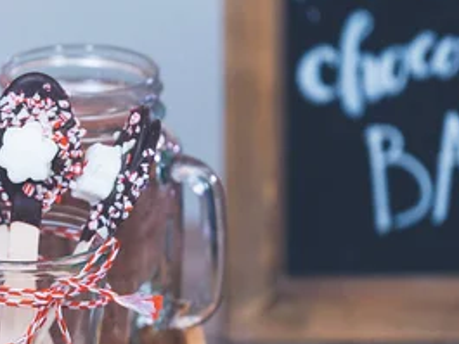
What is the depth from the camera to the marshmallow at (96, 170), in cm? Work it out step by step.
Edges: (118, 146), (91, 205)
Actual span across the view ~ 2.8 cm
Span in the image = sqrt((118 - 91)**2 + (205 - 146)**2) = 65 px
Focal length ~ 2310 px
Depth = focal length * actual span / span in the image = 2310 * 2.8 / 65 = 99.5 cm
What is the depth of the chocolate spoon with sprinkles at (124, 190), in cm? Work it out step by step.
Edges: (140, 106), (87, 248)
Actual span across the view ~ 6.6 cm
Span in the image = sqrt((140 - 87)**2 + (248 - 106)**2) = 152 px
Depth = focal length * actual span / span in the image = 2310 * 6.6 / 152 = 100.3 cm
